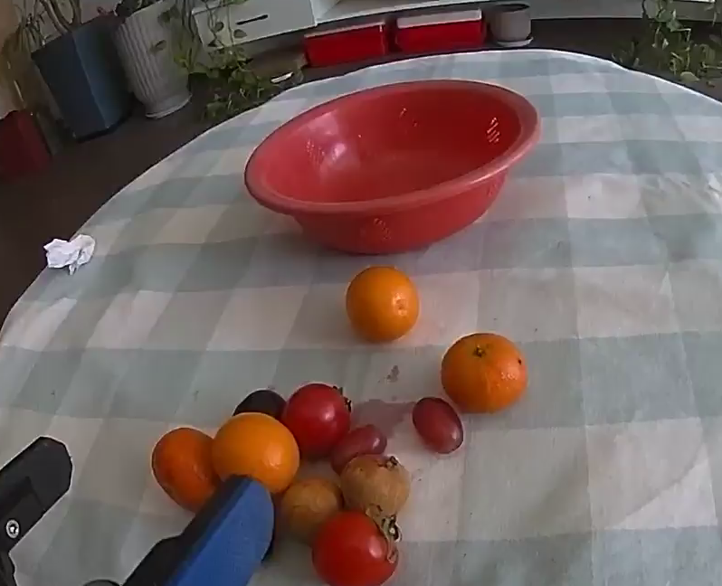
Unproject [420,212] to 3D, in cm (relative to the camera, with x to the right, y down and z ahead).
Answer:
(3.2, -4.4, 29.9)

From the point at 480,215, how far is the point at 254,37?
6.708 feet

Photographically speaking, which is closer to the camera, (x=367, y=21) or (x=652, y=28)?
(x=652, y=28)

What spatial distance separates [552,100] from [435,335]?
0.31m

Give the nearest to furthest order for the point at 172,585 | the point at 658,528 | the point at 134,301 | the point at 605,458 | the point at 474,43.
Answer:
1. the point at 172,585
2. the point at 658,528
3. the point at 605,458
4. the point at 134,301
5. the point at 474,43

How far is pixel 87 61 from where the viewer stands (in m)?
2.19

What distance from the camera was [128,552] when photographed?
0.23 meters

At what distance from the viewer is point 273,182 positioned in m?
0.36

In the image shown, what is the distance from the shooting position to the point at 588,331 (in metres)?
0.26

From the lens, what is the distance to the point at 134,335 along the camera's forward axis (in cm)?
35.9

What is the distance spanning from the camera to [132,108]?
8.261ft

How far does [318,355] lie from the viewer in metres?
0.30

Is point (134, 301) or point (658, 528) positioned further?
point (134, 301)

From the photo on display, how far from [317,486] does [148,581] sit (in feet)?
0.49

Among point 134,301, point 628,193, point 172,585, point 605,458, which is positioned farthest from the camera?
point 134,301

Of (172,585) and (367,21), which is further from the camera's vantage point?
(367,21)

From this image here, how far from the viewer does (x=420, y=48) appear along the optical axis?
2.09 meters

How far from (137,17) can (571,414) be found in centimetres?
242.2

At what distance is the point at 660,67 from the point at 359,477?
192.1 cm

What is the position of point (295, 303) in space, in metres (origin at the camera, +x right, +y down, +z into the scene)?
(-0.040, 0.006, 0.339)

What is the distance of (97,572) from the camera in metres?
0.23

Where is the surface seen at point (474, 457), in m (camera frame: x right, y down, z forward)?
(0.048, 0.071, 0.230)

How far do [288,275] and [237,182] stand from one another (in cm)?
16.5
